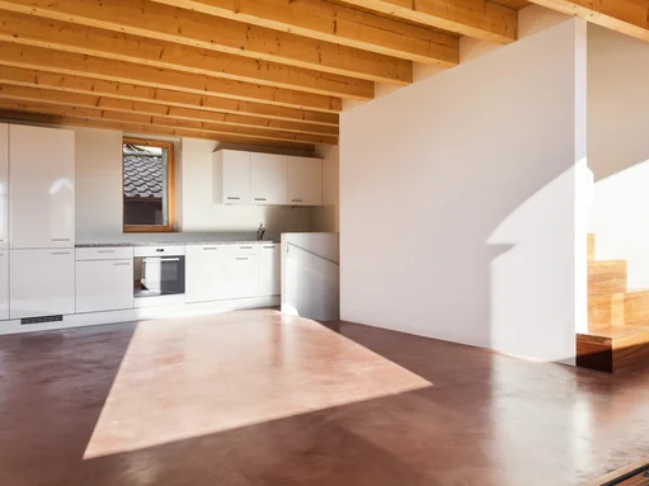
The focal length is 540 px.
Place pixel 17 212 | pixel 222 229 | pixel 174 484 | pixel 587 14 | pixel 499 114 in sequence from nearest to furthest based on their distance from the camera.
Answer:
pixel 174 484, pixel 587 14, pixel 499 114, pixel 17 212, pixel 222 229

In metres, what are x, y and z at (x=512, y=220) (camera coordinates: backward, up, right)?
(-4.21, 0.18, 1.48)

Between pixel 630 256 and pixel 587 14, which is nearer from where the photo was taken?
pixel 587 14

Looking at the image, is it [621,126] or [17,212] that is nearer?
[621,126]

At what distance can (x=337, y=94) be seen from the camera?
5.49 m

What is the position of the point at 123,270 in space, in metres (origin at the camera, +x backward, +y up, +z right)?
(-6.31, -0.32, -2.33)

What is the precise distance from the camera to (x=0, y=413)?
3.03 m

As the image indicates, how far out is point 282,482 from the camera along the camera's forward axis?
6.85ft

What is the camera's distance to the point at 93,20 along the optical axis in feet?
12.0

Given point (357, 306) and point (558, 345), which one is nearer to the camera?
point (558, 345)

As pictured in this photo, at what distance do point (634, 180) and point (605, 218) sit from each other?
0.42 meters

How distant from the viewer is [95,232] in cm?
678

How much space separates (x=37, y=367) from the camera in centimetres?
413

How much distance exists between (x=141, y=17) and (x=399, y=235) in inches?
117

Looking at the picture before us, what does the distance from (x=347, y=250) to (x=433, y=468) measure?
406cm

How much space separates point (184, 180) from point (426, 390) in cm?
513

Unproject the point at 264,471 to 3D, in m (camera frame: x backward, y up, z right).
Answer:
(-2.19, -0.93, -0.24)

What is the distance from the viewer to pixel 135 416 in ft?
9.57

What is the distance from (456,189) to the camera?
4.72 m

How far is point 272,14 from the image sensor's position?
12.1 ft

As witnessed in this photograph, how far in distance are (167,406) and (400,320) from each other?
2.79 meters

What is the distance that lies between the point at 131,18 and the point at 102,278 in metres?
3.33

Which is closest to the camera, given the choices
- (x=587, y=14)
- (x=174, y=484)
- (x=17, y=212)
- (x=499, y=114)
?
(x=174, y=484)
